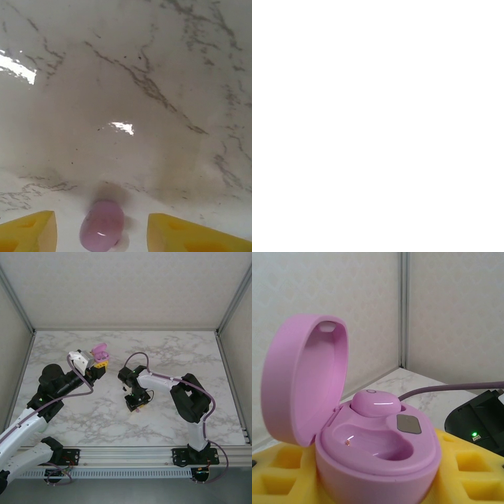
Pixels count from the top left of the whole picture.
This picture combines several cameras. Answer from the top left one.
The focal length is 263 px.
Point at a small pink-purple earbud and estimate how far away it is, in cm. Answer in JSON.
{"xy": [102, 227], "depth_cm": 9.5}
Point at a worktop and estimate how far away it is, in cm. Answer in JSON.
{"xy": [88, 62], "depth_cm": 7.4}
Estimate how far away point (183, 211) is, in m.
0.104
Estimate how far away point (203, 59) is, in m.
0.071
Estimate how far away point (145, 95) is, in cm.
7.8
